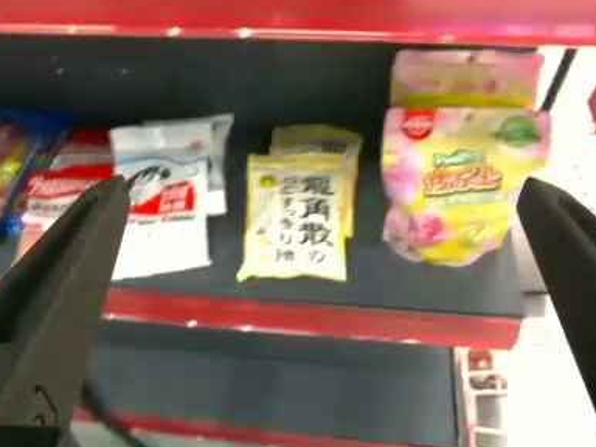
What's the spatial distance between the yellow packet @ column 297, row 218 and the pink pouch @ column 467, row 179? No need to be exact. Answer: About 9 inches apart.
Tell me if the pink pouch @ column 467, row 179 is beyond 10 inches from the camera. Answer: yes
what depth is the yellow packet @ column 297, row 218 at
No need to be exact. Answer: That's 26 inches.
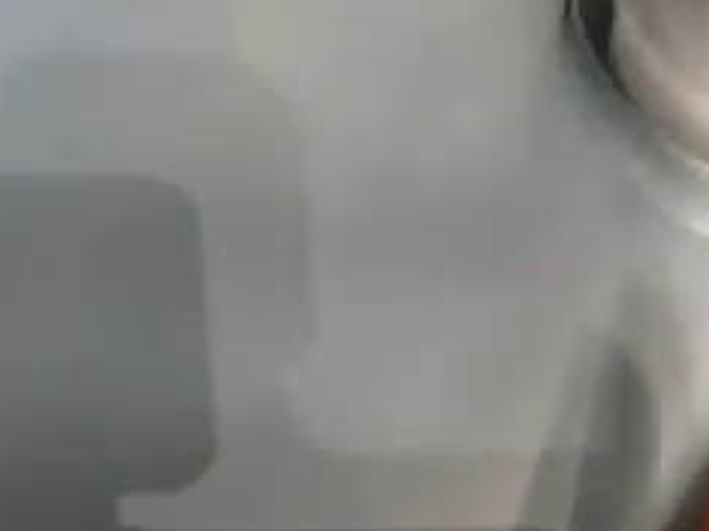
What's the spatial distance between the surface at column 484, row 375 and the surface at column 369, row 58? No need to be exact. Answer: About 2 inches apart.
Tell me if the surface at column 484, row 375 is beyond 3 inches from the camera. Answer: yes
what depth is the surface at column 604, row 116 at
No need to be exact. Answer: That's 6 inches.
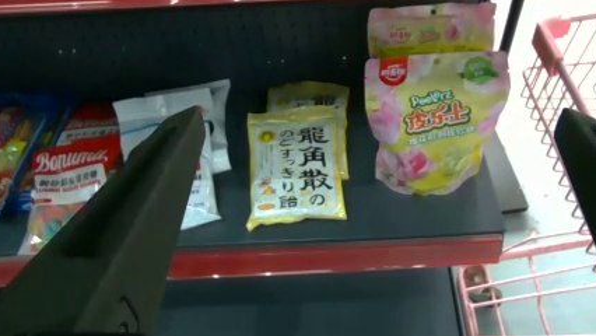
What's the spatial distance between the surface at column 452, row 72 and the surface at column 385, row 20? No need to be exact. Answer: About 5 inches apart.
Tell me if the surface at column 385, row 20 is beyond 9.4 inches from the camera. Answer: yes
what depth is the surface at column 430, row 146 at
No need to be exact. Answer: That's 23 inches.
